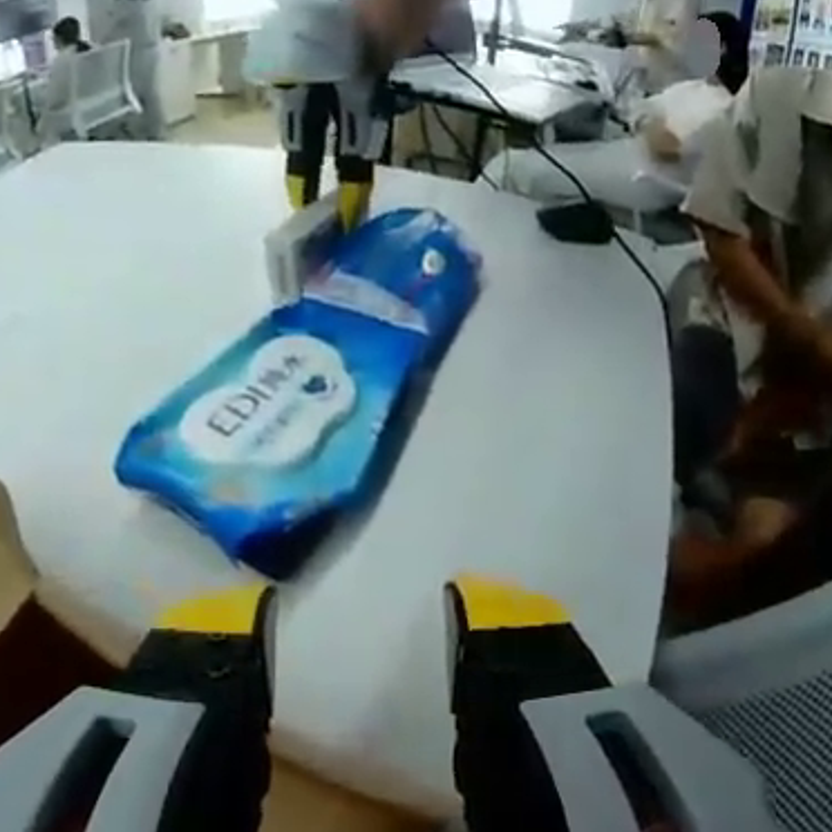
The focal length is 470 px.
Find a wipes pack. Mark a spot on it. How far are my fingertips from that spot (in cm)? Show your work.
Where the fingertips would meet: pixel (355, 558), depth ≈ 12.4 cm
Wipes pack: pixel (285, 435), depth ≈ 24.2 cm
Ahead = object depth - fingertip depth = 24.2 - 12.4 = 11.8 cm
Right of the fingertips ≈ -3.9 cm
Down from the fingertips ≈ -2.0 cm
Total distance = sqrt(ahead^2 + right^2 + down^2) = sqrt(11.8^2 + (-3.9)^2 + (-2.0)^2) = 12.6 cm
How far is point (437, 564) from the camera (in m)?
0.23
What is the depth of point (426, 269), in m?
0.33
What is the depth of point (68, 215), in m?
0.52
